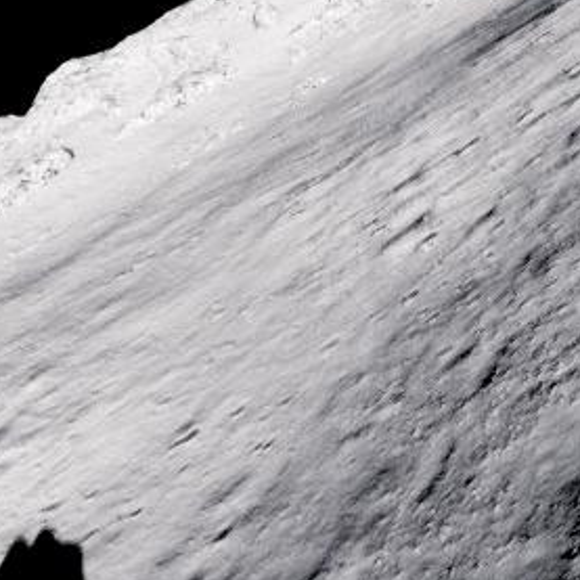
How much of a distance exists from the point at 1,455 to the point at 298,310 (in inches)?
430

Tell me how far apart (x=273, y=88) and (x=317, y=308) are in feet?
136

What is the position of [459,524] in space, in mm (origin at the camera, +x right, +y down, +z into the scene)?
(2188, 2863, 8944)

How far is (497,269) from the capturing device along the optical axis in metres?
13.0

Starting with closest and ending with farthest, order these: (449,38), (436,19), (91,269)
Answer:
(91,269), (449,38), (436,19)

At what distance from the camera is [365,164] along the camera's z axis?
2445 cm

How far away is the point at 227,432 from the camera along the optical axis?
1598 centimetres

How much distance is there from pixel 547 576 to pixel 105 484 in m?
12.9

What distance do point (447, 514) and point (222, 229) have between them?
21.1m

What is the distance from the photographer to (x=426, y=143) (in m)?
21.8

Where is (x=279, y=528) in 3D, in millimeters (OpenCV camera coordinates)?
(-95, 3803, 12066)

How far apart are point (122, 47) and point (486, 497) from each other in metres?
78.5

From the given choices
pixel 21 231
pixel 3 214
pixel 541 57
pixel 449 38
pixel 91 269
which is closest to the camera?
pixel 541 57

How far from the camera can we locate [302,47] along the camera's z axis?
58.0 metres

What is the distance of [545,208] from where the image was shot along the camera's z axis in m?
13.3

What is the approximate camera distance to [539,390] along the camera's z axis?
9.56 metres

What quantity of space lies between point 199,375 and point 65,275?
21559mm

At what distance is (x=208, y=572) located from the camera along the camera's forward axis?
1265 centimetres

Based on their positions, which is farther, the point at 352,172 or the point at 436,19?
the point at 436,19

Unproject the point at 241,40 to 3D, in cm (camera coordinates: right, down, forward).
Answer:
(-489, -2571, 6595)

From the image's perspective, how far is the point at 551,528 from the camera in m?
7.75

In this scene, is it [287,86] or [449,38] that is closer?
[449,38]

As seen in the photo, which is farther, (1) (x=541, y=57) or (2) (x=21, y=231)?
(2) (x=21, y=231)
